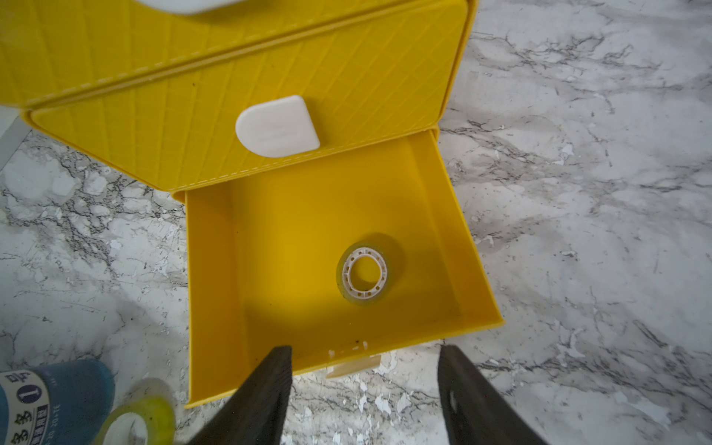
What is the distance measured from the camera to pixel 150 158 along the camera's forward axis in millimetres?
132

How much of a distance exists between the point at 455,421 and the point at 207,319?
159 millimetres

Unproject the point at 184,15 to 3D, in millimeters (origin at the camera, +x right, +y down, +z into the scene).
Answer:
(-54, -60, 78)

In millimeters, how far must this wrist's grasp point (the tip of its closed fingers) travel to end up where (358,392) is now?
116

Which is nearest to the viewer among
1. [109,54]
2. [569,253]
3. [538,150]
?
[109,54]

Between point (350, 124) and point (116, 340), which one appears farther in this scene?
point (116, 340)

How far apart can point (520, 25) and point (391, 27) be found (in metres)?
0.28

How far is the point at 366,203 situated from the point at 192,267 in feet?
0.46

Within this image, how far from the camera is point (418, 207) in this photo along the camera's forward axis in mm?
220

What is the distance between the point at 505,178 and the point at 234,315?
0.26 meters

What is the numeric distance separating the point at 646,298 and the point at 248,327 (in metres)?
0.31

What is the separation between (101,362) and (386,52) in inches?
12.27

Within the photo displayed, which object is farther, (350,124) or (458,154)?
(458,154)

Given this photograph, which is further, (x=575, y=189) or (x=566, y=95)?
(x=566, y=95)

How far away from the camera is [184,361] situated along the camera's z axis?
20.7 cm

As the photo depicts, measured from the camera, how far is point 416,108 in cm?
14.0

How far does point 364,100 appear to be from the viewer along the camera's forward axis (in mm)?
127

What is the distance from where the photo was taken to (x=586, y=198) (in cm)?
21.3

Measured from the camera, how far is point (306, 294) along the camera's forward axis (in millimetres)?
210

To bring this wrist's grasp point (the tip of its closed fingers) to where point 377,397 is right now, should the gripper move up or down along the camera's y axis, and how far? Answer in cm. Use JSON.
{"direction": "down", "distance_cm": 7.2}

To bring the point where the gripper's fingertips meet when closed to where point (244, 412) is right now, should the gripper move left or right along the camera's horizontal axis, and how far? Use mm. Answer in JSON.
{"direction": "left", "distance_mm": 29}

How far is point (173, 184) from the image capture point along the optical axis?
157 millimetres

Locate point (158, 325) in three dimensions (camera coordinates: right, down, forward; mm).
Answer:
(-175, 85, 218)

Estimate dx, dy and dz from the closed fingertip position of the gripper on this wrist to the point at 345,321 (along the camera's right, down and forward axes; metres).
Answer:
(-0.011, 0.025, 0.105)

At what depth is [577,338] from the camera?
0.603ft

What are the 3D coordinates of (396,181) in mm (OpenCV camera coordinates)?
(36, -33, 229)

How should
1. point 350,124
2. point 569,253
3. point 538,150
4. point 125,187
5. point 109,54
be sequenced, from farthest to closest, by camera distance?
point 125,187 > point 538,150 > point 569,253 > point 350,124 > point 109,54
